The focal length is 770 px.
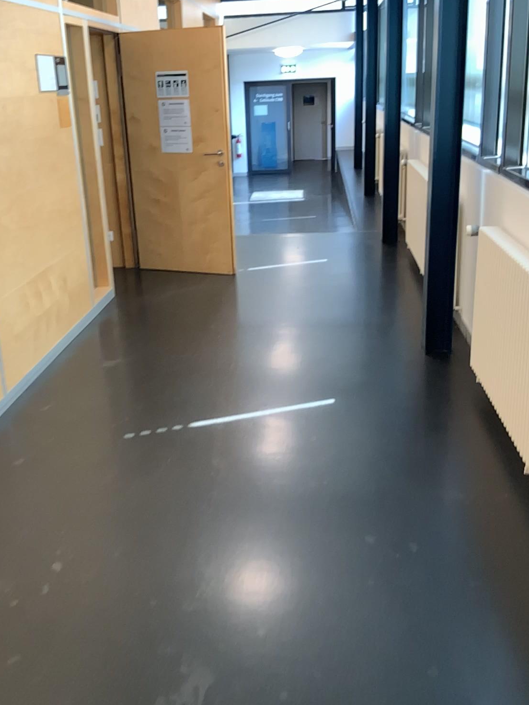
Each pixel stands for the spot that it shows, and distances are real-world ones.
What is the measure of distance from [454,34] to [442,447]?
7.09ft

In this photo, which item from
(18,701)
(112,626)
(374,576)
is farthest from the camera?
(374,576)

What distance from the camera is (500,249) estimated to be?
3.48 m

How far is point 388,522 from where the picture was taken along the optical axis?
114 inches

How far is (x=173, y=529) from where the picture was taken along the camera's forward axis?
2899 millimetres

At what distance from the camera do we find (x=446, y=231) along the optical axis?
181 inches

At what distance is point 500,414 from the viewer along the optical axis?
3421mm

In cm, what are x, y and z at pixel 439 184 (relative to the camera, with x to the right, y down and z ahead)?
(96, -92, 422)

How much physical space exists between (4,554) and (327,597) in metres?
1.16

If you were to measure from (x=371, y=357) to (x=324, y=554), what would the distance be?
6.37 ft

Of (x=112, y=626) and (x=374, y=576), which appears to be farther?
(x=374, y=576)

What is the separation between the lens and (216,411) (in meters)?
3.88

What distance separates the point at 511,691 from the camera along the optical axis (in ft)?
6.94

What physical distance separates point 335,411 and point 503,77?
2094 mm

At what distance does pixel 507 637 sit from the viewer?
90.5 inches

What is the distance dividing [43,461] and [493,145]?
300 cm

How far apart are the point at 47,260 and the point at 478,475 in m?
2.85

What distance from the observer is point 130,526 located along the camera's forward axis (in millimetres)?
2930

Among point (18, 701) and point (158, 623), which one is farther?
point (158, 623)

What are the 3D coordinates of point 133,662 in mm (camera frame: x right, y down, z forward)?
(-377, 894, 2247)

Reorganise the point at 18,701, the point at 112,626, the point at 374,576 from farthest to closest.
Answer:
1. the point at 374,576
2. the point at 112,626
3. the point at 18,701

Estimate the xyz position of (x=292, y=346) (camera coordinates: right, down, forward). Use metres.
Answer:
(0.17, -0.04, 4.71)
